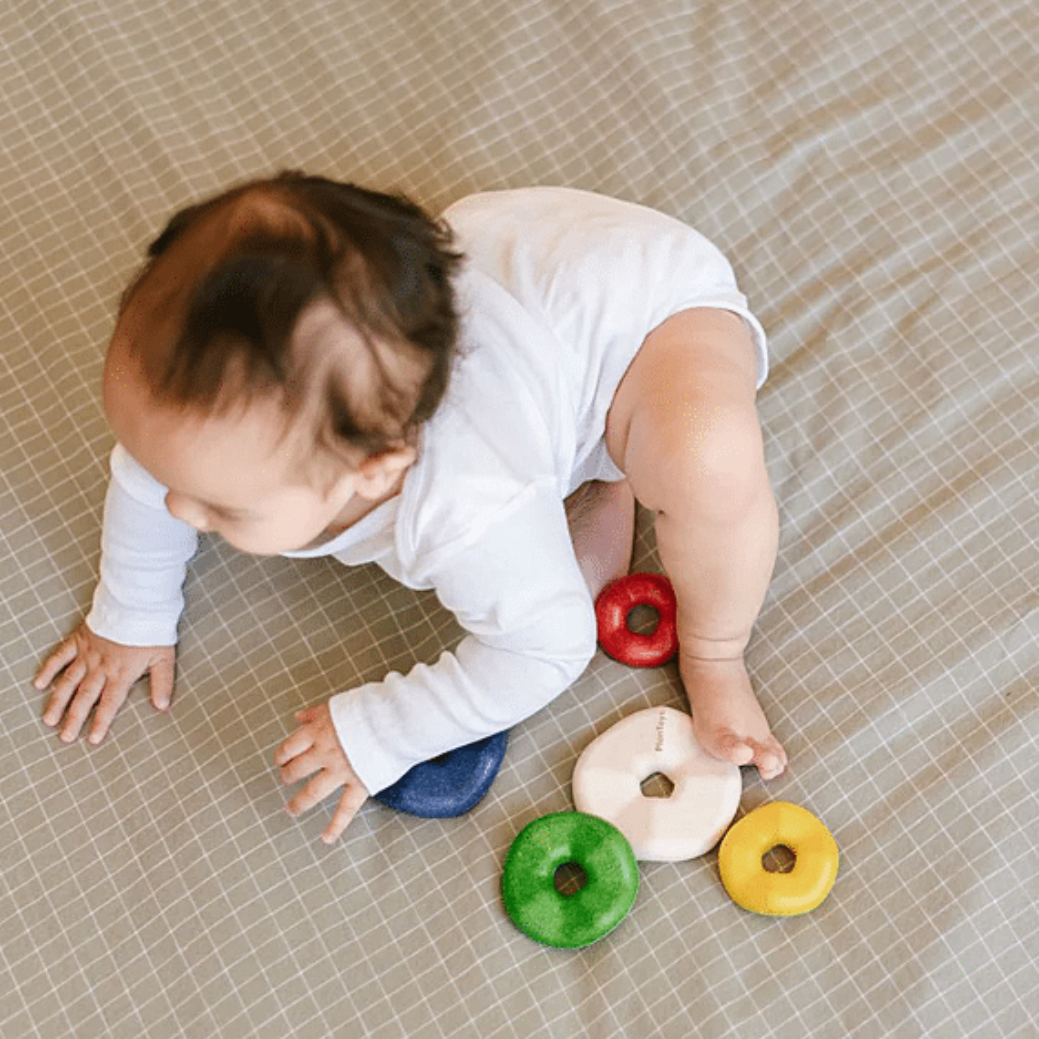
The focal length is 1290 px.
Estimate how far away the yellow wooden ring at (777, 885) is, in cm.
96.5
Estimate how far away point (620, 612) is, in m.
1.071
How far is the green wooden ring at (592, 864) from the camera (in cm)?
95.9
